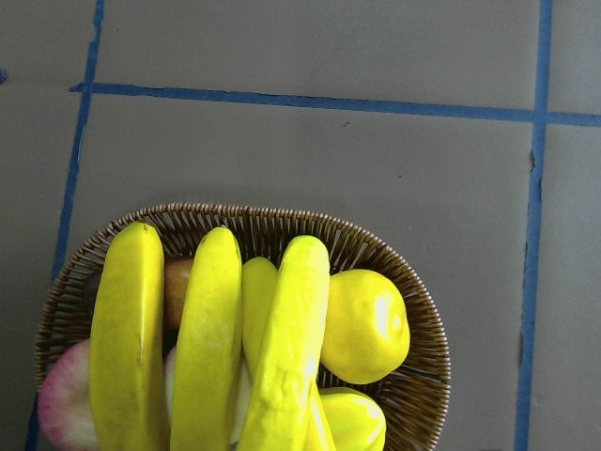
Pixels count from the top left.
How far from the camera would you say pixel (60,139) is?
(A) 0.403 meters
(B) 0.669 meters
(A) 0.403 meters
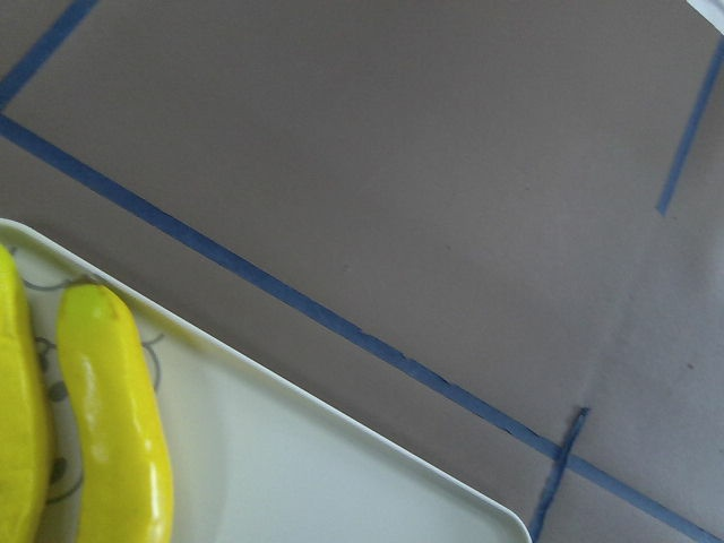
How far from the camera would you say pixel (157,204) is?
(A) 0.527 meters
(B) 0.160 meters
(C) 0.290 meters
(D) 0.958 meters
(C) 0.290 meters
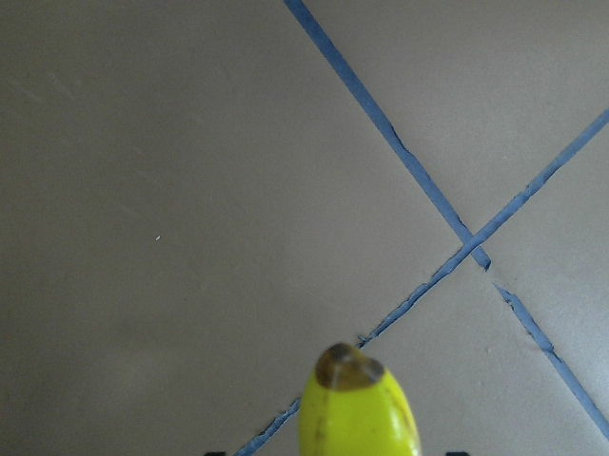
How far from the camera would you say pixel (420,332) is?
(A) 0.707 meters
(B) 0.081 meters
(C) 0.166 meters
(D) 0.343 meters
(D) 0.343 meters
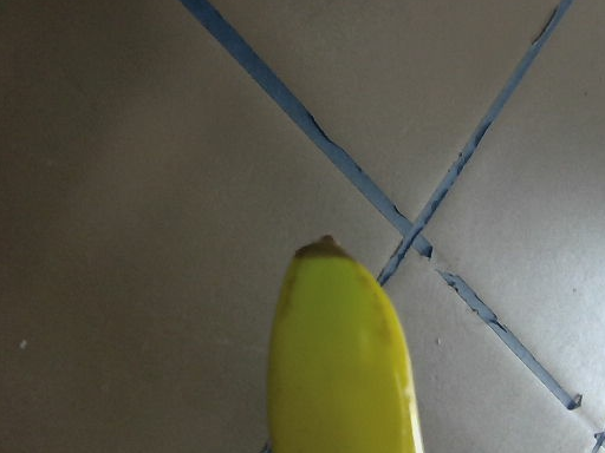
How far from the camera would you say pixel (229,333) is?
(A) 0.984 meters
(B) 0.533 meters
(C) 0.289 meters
(C) 0.289 meters
